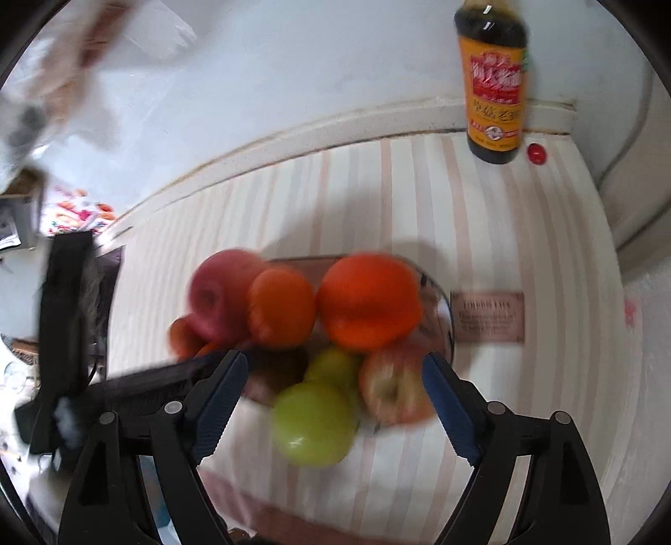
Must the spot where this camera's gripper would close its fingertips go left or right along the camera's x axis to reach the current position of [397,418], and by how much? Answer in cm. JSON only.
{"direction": "right", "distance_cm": 3.8}

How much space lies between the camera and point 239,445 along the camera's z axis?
0.27 m

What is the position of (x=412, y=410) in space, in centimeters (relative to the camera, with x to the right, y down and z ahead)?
(4.6, 7.5, 13.6)

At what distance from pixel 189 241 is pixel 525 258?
48.5cm

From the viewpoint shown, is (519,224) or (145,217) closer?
(519,224)

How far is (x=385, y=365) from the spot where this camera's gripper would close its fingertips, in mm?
39

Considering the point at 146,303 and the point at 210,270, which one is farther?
the point at 146,303

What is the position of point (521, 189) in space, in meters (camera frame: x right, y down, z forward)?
(0.201, -0.102, 0.210)

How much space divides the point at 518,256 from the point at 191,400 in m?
0.27

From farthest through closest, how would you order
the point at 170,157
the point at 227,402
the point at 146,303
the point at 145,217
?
the point at 145,217, the point at 146,303, the point at 170,157, the point at 227,402

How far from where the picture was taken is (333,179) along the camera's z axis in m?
0.31

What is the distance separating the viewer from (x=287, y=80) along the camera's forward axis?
8.79 inches

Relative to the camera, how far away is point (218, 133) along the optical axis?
1.008 ft

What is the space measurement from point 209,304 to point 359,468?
0.21 meters

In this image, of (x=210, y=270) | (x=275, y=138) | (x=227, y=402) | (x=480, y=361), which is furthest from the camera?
(x=275, y=138)

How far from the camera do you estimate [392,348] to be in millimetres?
160

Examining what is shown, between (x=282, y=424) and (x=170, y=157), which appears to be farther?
(x=170, y=157)

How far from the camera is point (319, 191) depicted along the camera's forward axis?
310 mm

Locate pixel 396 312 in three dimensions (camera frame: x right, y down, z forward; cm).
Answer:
(4.1, 1.8, 16.7)

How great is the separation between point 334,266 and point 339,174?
0.17 metres

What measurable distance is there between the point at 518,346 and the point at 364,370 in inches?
5.71

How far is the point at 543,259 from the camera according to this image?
188 millimetres

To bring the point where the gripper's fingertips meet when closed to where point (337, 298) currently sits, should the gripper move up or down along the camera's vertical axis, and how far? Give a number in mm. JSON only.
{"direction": "up", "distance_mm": 27}

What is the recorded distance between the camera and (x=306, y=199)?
315 millimetres

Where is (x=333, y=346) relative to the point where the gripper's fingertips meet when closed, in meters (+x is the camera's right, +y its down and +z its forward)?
(-0.002, 0.013, 0.072)

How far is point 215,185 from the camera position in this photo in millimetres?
415

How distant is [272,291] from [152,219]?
21.66 inches
